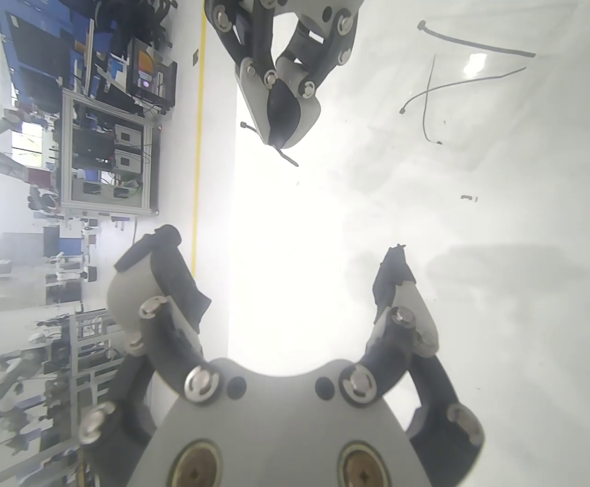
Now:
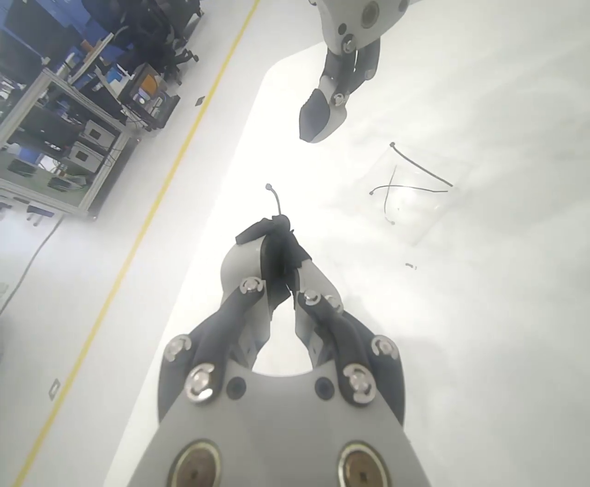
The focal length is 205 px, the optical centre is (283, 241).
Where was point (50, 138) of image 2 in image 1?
[97, 154]
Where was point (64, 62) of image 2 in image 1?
[73, 74]
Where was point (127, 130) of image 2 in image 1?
[148, 121]
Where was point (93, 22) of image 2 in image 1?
[74, 13]
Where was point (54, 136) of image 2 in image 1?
[99, 151]
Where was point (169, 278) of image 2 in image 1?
[229, 249]
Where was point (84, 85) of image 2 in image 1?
[96, 90]
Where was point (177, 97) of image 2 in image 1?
[173, 63]
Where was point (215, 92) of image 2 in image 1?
[206, 38]
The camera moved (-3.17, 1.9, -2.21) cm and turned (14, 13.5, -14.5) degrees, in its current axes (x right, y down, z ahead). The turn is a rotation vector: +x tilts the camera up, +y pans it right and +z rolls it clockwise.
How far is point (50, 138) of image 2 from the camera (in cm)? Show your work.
Same point in image 1: (97, 154)
Lens distortion: small
Without the rotation = (97, 154) rotated by (-14, -13.5, 14.5) degrees = (44, 138)
Disparity in x = 44 - 50 = -6 px, too small to triangulate
Depth by eye ~ 217.5 cm
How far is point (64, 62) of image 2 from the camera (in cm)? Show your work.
Same point in image 1: (73, 74)
Lens distortion: small
Without the rotation = (73, 74) rotated by (-14, -13.5, 14.5) degrees = (59, 62)
Disparity in x = 59 - 64 = -5 px, too small to triangulate
Depth by eye ~ 207.8 cm
